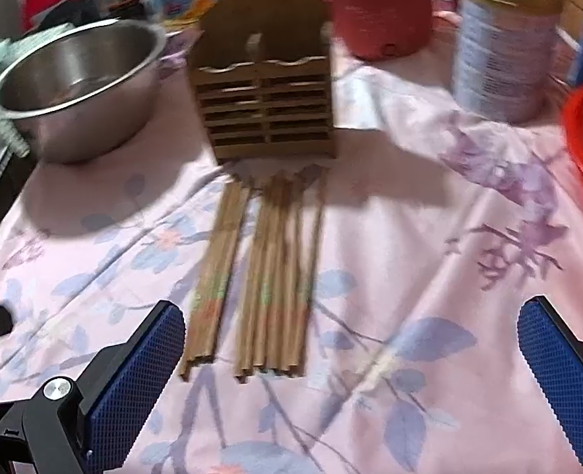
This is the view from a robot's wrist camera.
distance camera pixel <483, 22>
Give it in cm. Round it.
Answer:
36
Does pixel <225, 453> sit beyond the 13 cm mark from the camera?
Answer:
yes
So how far away from us is pixel <117, 217> in this picture in cm? Round it.
Answer:
42
What's the depth to pixel <252, 197> in cm? Round it.
Answer:
41
Depth of pixel <30, 330> from the viewer in cm? Round it.
Answer:
34
